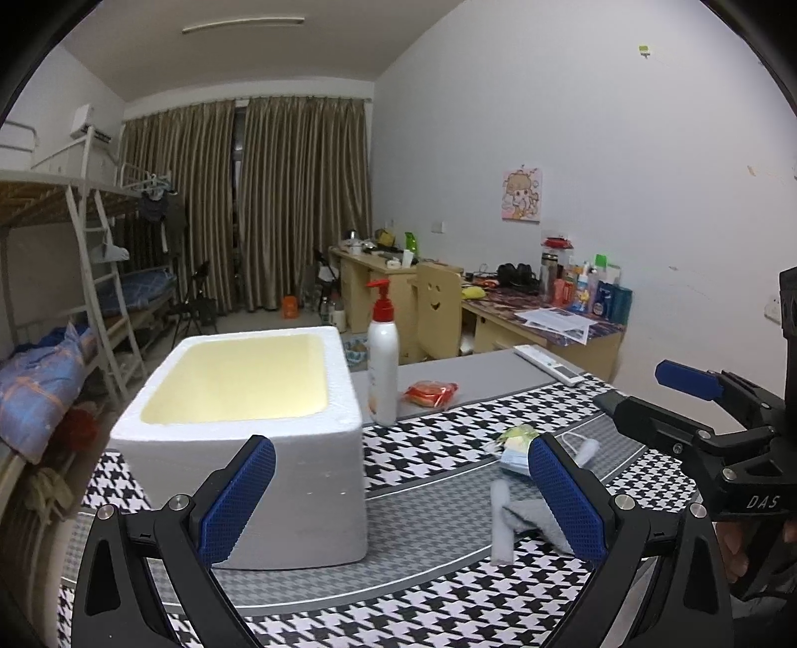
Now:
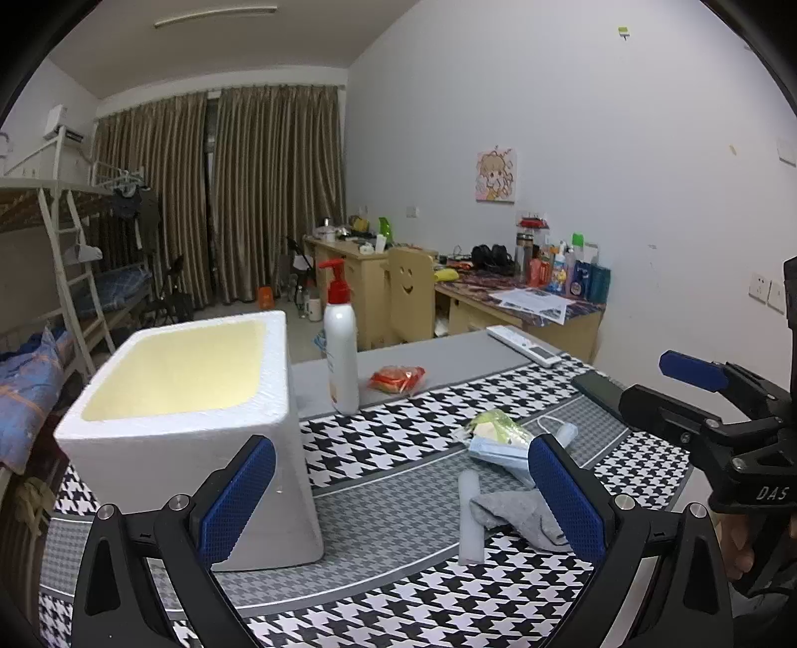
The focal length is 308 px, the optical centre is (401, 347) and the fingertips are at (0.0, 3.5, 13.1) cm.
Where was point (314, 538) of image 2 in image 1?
[363, 539]
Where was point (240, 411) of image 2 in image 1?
[313, 420]
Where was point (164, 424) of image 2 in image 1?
[231, 430]
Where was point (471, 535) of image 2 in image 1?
[502, 538]
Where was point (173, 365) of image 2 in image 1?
[229, 372]
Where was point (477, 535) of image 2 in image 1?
[507, 538]
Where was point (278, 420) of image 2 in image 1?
[353, 429]
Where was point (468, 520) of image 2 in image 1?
[500, 525]
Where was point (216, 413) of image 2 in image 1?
[289, 421]
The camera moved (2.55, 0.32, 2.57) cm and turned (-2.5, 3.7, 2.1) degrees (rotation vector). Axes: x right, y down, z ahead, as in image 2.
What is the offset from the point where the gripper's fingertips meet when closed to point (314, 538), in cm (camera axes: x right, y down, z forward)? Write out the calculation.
In image 1: (363, 539)
Lens distortion: too large to triangulate
Estimated depth ≈ 18.6 cm
Right of the camera ≈ -6.3 cm
Down from the camera ≈ 13.9 cm
Offset = (right, down, depth) - fingertips = (-6.3, 13.9, 18.6) - (0.0, 3.5, 13.1) = (-6.3, 10.4, 5.5) cm
Between the fingers? no
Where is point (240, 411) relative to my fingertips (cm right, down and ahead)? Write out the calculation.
In image 1: (313, 420)
Lens distortion: too large to triangulate
Estimated depth ≈ 14.0 cm
Right of the camera ≈ -8.2 cm
Down from the camera ≈ 3.3 cm
Offset = (right, down, depth) - fingertips = (-8.2, 3.3, 14.0) - (0.0, 3.5, 13.1) = (-8.2, -0.2, 0.9) cm
Between the fingers? no
